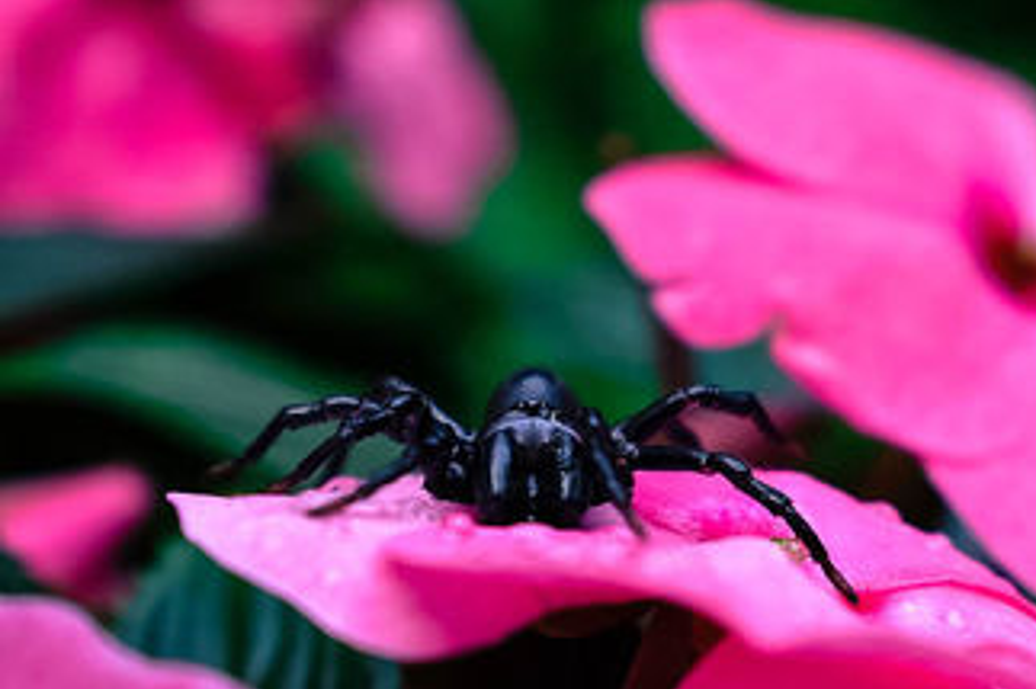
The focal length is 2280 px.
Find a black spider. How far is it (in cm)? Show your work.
Pixel: (527, 453)
Endpoints: (219, 466), (790, 504)
Size in pixels = sqrt((790 - 219)^2 + (504 - 466)^2) = 572 px
Actual size: about 2.7 cm
Depth = focal length * actual size / size in pixels = 2280 * 2.7 / 572 = 10.8 cm
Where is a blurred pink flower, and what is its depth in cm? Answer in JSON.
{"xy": [1031, 325], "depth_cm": 15.4}
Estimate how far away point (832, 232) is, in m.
0.15
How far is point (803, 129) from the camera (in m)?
0.16
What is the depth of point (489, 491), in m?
0.10
